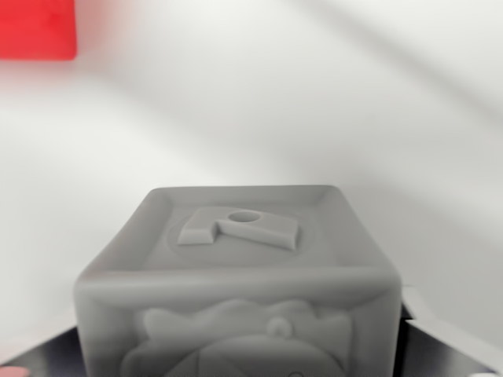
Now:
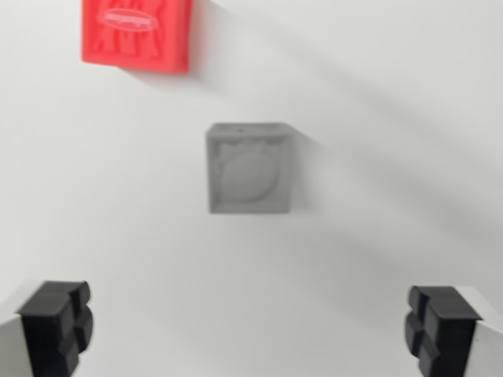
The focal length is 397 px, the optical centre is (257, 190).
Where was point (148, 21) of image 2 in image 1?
out of view
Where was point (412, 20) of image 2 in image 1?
out of view
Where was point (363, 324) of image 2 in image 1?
out of view
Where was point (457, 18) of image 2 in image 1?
out of view
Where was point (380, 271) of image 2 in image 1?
out of view
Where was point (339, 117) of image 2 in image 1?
[478, 174]
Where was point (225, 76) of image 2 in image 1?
[181, 71]
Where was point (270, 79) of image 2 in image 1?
[302, 79]
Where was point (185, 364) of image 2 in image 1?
out of view
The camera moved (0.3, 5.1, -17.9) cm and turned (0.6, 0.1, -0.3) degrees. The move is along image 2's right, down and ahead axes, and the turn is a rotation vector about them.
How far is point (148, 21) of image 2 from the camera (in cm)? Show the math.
In image 1: out of view, so can't triangulate
Estimated depth ~ 22.8 cm
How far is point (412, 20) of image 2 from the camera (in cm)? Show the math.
In image 1: out of view, so can't triangulate
Estimated depth ~ 27.5 cm
